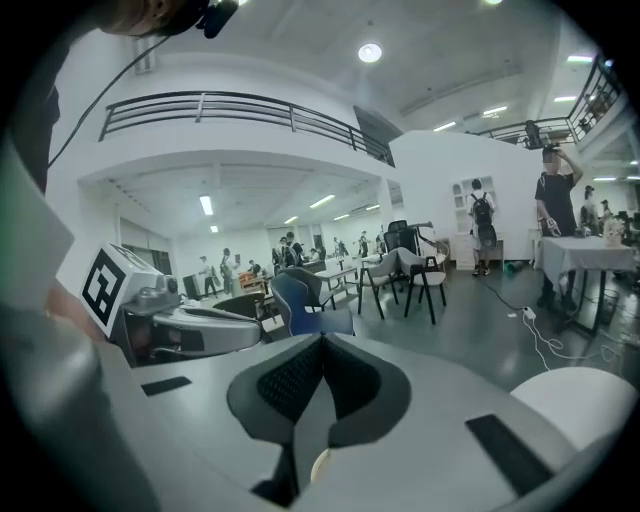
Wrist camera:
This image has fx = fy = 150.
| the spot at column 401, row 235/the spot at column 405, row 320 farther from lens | the spot at column 401, row 235 |
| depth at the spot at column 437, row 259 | 7.3 feet |
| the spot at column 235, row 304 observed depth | 4.0 feet |
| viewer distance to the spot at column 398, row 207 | 19.8 feet |
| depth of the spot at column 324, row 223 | 20.4 feet |
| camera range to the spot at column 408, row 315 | 5.5 feet |
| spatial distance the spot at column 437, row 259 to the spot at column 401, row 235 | 2.5 feet |
